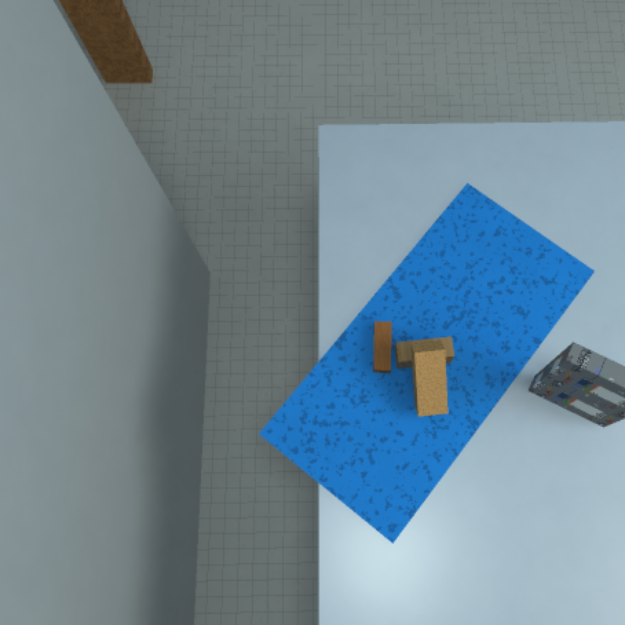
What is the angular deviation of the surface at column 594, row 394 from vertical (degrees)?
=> 0 deg
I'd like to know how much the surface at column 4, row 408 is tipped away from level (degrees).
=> 90 deg
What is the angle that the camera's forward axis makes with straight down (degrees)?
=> 18 deg
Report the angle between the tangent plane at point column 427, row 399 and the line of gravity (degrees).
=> 53 deg
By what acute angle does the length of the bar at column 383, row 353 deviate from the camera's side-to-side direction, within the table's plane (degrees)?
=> 88 deg
